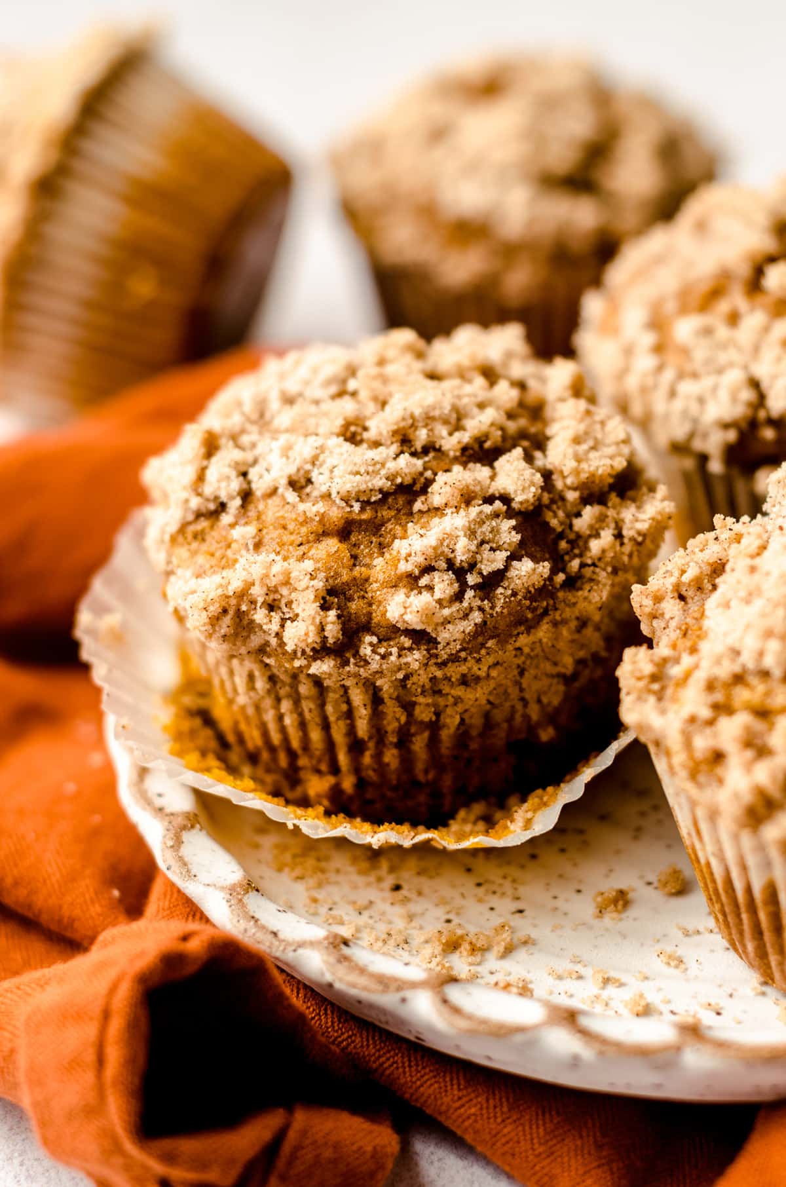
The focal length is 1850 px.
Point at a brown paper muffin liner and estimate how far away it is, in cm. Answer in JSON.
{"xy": [290, 720], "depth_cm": 26.3}
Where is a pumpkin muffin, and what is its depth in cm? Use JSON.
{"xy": [407, 570], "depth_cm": 24.8}
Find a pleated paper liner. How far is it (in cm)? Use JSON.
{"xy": [152, 678], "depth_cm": 28.8}
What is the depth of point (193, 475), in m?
0.262
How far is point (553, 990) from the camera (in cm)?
23.9
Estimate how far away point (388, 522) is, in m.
0.254
